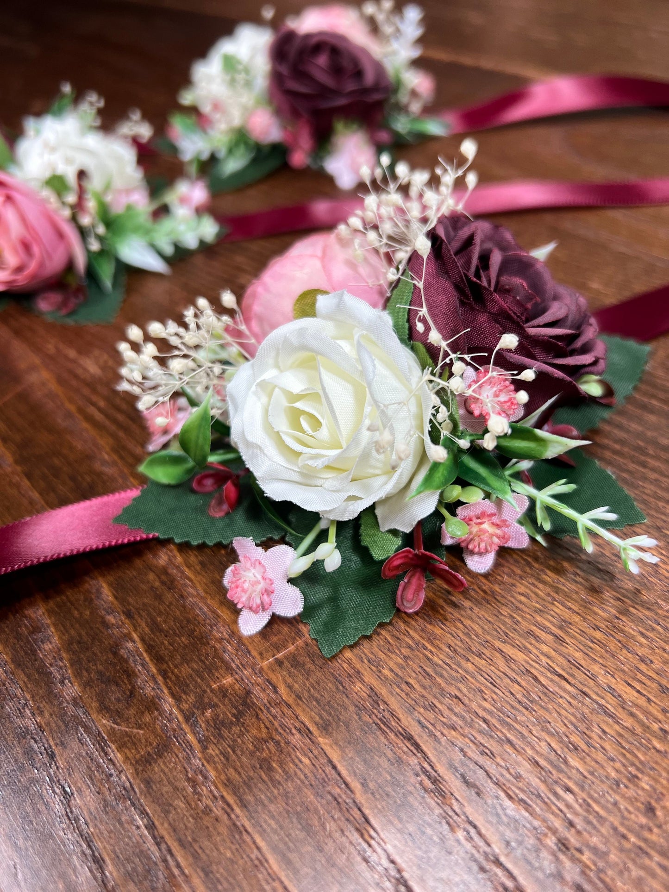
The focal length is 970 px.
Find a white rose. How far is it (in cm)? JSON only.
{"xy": [334, 415], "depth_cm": 17.9}
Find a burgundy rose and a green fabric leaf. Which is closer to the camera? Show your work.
Burgundy rose: pixel (503, 306), depth ≈ 18.9 cm
Green fabric leaf: pixel (194, 517), depth ≈ 21.6 cm
Comparison: 18.9 < 21.6
Closer to the camera: burgundy rose
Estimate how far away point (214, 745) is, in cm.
18.7
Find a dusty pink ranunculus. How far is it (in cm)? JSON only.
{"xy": [308, 275], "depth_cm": 20.6}
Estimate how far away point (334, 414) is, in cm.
17.9
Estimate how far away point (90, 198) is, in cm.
28.7
